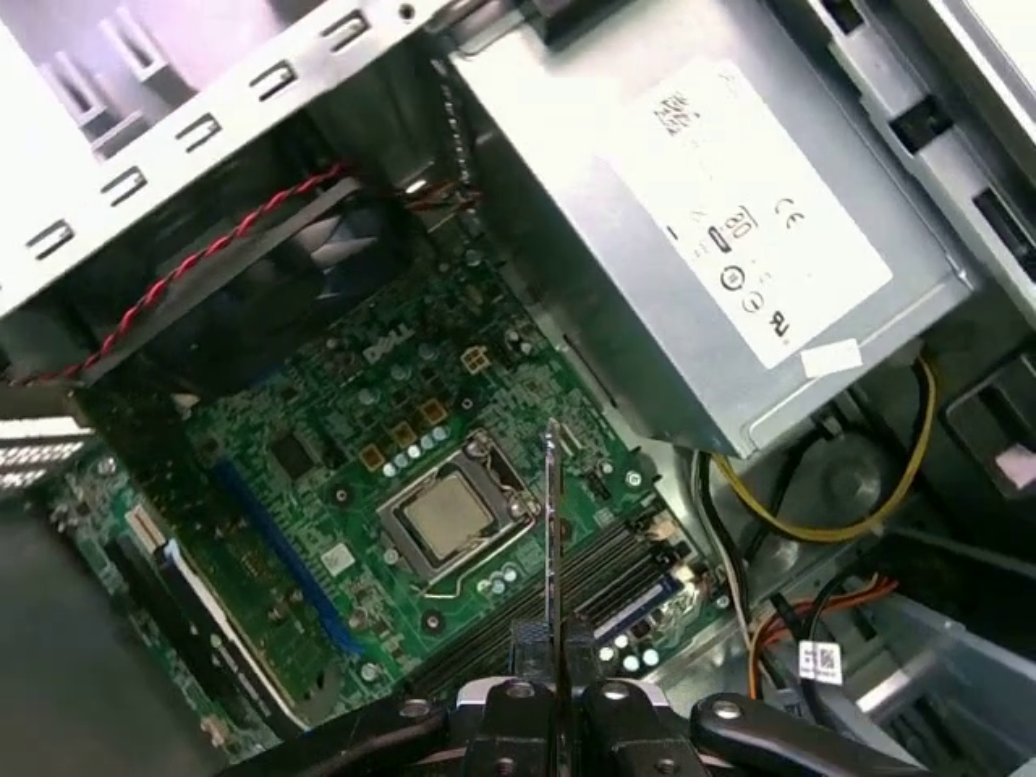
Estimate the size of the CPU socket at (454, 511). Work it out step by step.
Physical span ≈ 6.5 cm
Endpoints: (401, 553), (510, 468)
Span in pixels = √((510 - 401)² + (553 - 468)²) = 138 px
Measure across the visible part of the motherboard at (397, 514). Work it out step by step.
Physical span ≈ 24.5 cm
Endpoints: (141, 629), (606, 422)
Span in pixels = √((606 - 141)² + (629 - 422)²) = 509 px
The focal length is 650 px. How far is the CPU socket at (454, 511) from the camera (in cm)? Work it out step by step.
Depth = focal length × physical span / span in pixels = 650 × 6.5 / 138 = 30.6 cm
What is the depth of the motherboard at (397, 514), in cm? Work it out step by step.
Depth = focal length × physical span / span in pixels = 650 × 24.5 / 509 = 31.3 cm
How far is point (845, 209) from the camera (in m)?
0.170
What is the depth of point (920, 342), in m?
0.236
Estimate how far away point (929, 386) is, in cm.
24.3
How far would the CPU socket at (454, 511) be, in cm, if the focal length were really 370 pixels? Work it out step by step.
Depth = focal length × physical span / span in pixels = 370 × 6.5 / 138 = 17.4 cm
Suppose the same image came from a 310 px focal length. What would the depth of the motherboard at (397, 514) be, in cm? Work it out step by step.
Depth = focal length × physical span / span in pixels = 310 × 24.5 / 509 = 14.9 cm
